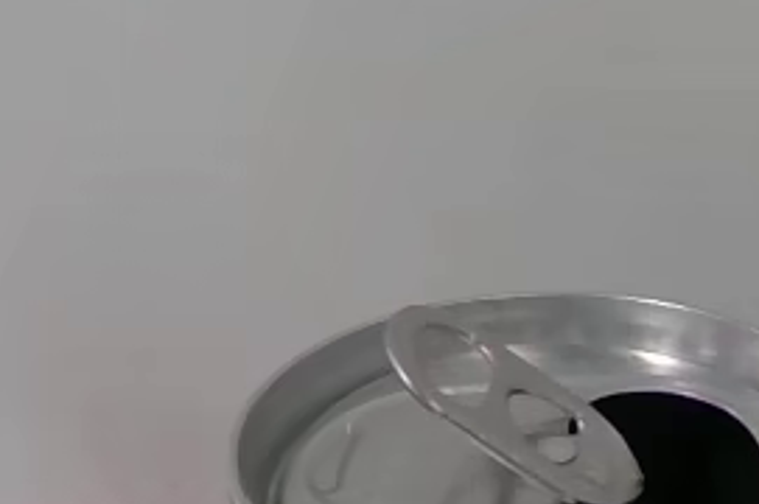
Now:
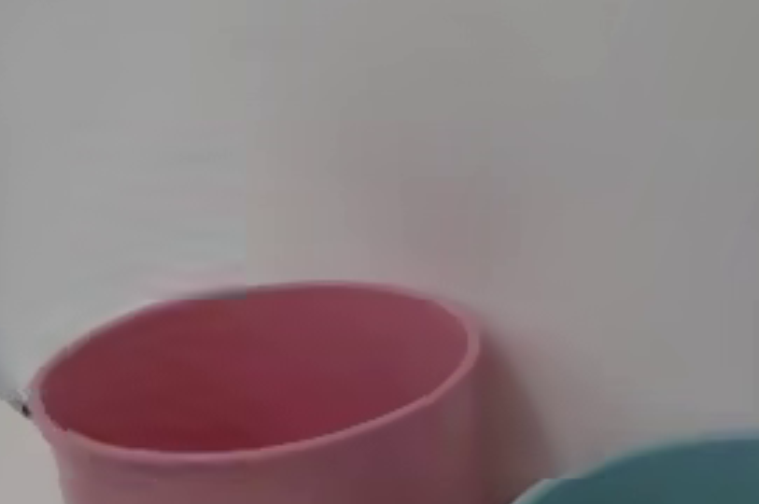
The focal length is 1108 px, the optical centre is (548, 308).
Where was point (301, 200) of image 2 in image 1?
out of view
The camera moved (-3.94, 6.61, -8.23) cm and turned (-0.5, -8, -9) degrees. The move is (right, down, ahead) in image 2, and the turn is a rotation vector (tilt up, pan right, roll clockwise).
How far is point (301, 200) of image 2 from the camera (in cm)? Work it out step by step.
Same point in image 1: out of view, so can't triangulate
Depth by eye ≈ 52.2 cm
